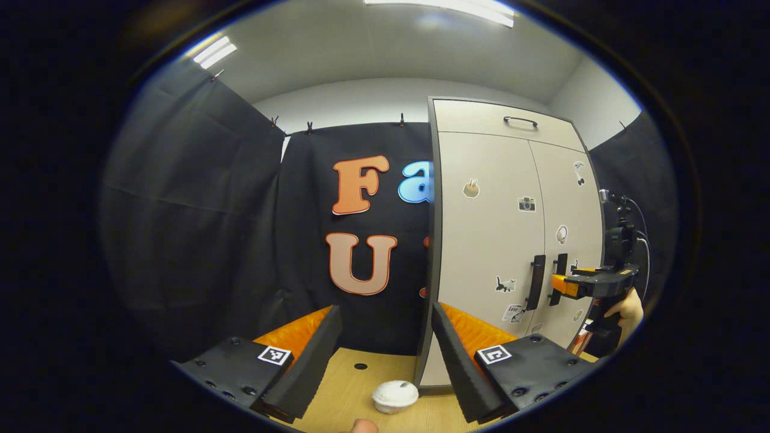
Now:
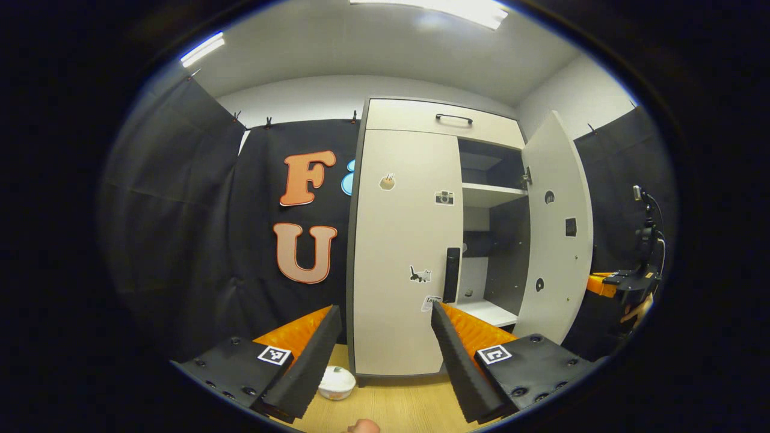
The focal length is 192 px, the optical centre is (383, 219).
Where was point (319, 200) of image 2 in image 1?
[375, 208]
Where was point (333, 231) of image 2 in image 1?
[393, 240]
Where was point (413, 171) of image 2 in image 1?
[494, 176]
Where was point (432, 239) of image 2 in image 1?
[517, 247]
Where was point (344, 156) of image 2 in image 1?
[397, 161]
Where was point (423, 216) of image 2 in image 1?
[507, 223]
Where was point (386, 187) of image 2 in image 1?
[470, 194]
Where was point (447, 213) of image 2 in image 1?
[530, 220]
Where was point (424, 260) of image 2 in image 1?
[509, 269]
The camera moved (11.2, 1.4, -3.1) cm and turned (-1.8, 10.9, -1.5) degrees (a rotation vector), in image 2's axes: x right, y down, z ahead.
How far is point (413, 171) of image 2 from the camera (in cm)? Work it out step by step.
In image 1: (494, 176)
Lens distortion: too large to triangulate
Depth ≈ 45.6 cm
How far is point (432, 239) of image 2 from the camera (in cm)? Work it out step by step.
In image 1: (517, 247)
Lens distortion: too large to triangulate
Depth ≈ 43.2 cm
